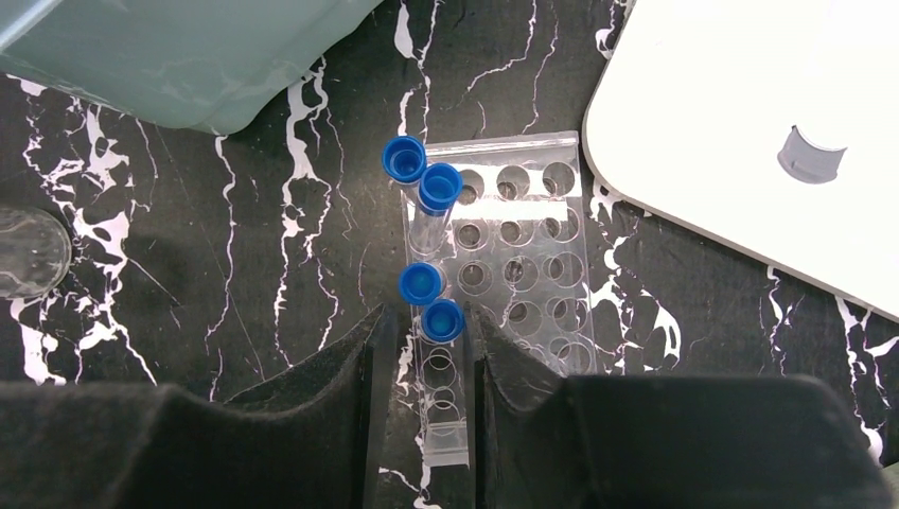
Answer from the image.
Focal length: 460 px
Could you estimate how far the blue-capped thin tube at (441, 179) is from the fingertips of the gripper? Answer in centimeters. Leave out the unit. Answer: 4.3
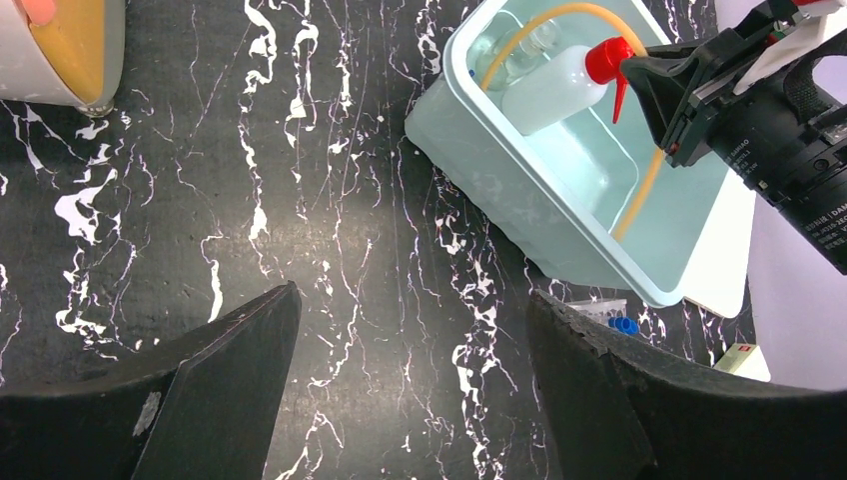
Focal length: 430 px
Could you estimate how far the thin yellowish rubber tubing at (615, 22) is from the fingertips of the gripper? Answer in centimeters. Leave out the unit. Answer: 32.6
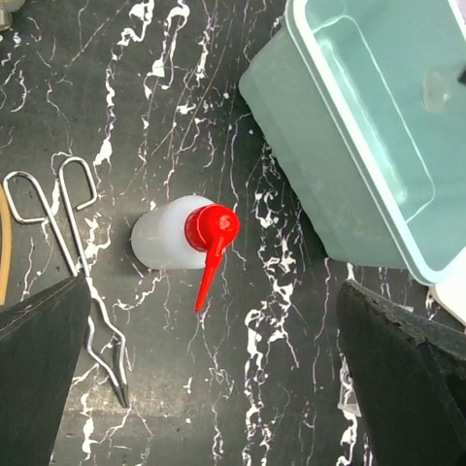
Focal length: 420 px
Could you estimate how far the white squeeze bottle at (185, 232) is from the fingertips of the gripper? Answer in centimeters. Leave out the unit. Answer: 16.4
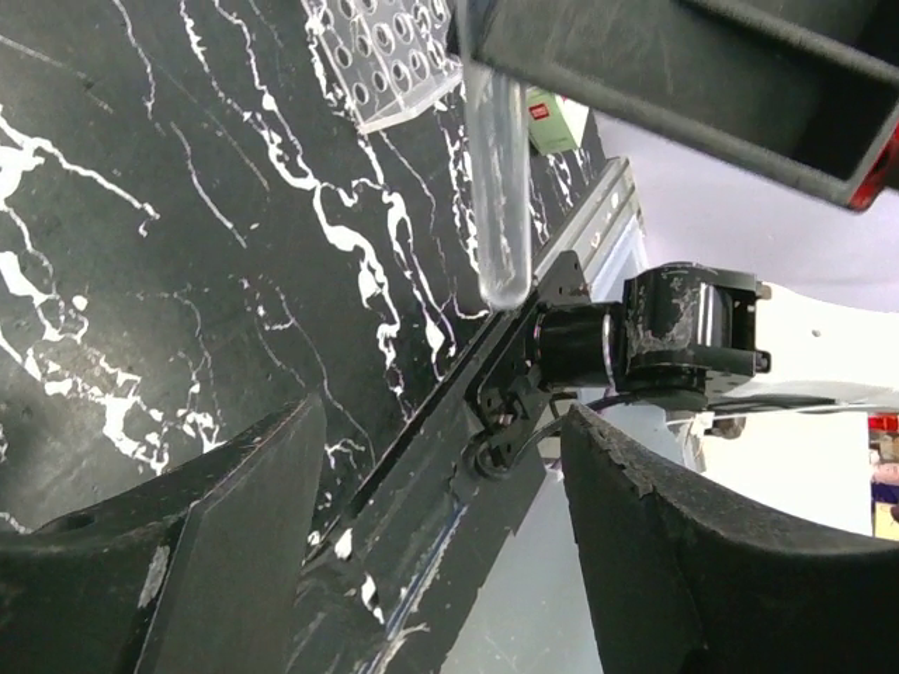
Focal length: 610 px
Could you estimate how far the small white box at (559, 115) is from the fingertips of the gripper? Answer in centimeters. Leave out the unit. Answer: 36.4
